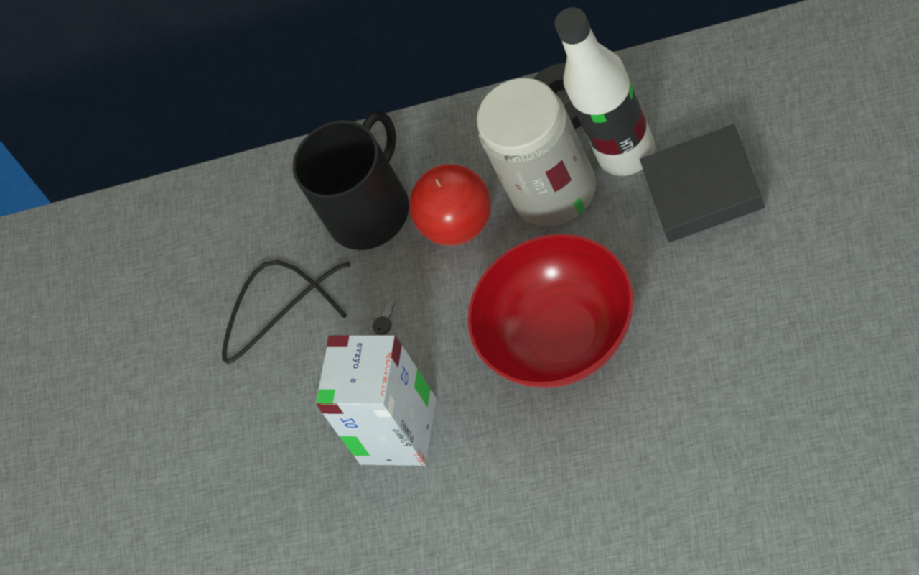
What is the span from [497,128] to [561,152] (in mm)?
67

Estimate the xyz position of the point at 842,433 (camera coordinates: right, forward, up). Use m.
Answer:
(0.352, 2.383, -0.134)

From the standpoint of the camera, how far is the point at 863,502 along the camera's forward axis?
2.344 m

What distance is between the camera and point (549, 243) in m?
2.515

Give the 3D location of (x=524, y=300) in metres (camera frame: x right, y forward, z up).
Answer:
(0.064, 2.534, -0.012)

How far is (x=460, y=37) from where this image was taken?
3079 mm

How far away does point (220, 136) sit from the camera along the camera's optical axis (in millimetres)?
3192

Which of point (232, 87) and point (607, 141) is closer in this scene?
point (607, 141)

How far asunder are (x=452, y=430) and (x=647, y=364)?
0.199 metres

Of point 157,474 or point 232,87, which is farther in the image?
point 232,87

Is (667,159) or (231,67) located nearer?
(667,159)

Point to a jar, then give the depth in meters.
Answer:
(535, 152), 2.466 meters

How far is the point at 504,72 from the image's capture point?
3148mm

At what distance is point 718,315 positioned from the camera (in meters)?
2.478

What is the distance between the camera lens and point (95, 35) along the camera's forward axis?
299.2 centimetres

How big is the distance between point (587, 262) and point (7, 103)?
894mm

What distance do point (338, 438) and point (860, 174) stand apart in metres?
0.568

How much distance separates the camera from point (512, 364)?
249.6 centimetres
